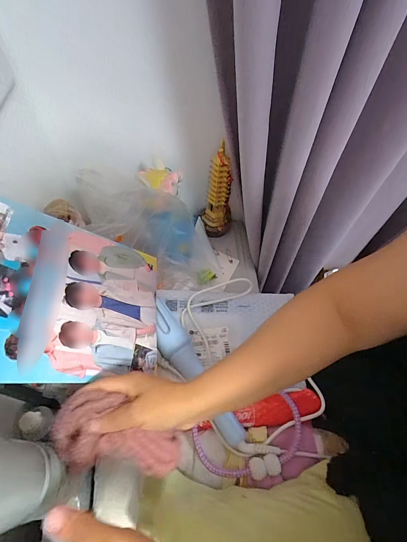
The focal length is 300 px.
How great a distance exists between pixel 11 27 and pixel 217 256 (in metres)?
0.49

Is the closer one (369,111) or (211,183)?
(369,111)

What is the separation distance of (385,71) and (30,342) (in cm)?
50.3

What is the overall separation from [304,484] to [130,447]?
0.786ft

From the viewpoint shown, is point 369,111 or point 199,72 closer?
point 369,111

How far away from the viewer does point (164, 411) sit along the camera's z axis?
318 millimetres

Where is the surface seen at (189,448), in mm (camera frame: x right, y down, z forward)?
(-20, 261, 435)

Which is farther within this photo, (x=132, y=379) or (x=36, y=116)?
(x=36, y=116)

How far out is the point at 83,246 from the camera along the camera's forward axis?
1.364 feet

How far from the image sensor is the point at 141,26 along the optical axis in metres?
0.33

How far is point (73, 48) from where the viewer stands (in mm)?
405

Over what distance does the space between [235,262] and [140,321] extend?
29.5 cm

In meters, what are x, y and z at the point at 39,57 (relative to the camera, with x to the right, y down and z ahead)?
(-0.239, -0.311, 0.432)

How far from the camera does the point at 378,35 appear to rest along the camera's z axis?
30.1 cm

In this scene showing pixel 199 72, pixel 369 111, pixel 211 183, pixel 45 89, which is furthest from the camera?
pixel 211 183

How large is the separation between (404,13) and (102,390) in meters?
0.50

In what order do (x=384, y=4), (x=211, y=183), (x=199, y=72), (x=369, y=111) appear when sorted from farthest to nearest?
(x=211, y=183) > (x=199, y=72) > (x=369, y=111) > (x=384, y=4)

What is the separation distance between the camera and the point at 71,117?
540mm

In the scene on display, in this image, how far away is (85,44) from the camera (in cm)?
39.1

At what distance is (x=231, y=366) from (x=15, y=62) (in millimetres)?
530

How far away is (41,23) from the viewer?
1.243 feet

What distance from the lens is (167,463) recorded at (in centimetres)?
34.0

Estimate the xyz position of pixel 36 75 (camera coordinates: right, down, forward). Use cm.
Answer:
(-25.8, -30.3, 45.8)
